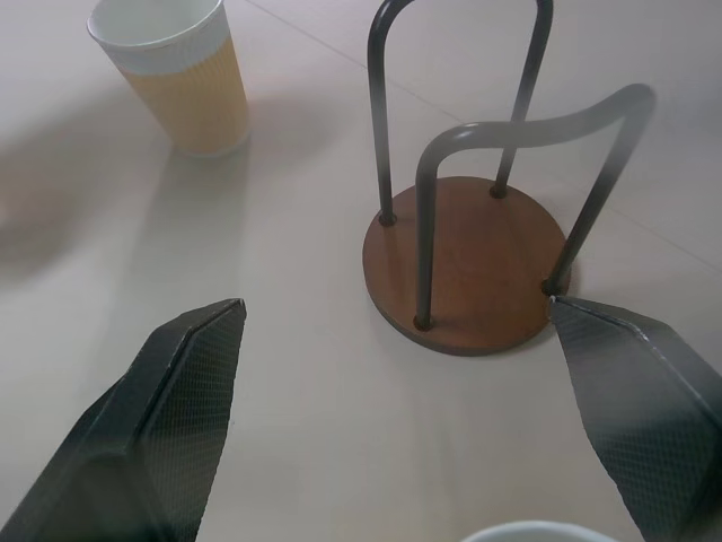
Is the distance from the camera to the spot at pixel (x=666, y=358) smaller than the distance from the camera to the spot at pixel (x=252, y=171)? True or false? true
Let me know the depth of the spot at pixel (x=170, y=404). It's about 6.4 cm away.
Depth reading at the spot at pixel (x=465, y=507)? 17.3 cm, roughly.
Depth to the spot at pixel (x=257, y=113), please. I'd estimate 31.7 cm.
